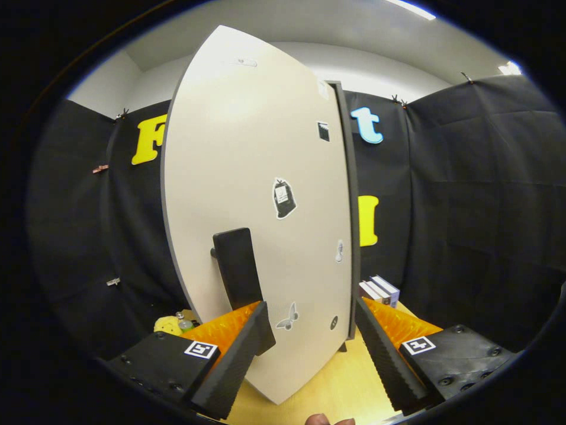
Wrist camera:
The depth of the surface at (464, 171) is 617 millimeters.
The depth of the surface at (412, 337) is 64 millimeters.
The depth of the surface at (441, 302) is 728 millimeters.
The depth of the surface at (407, 295) is 995 millimeters.
The depth of the surface at (409, 202) is 989 millimeters.
The depth of the surface at (445, 210) is 770 millimeters.
The distance from the camera to the surface at (375, 121) is 930 millimeters.
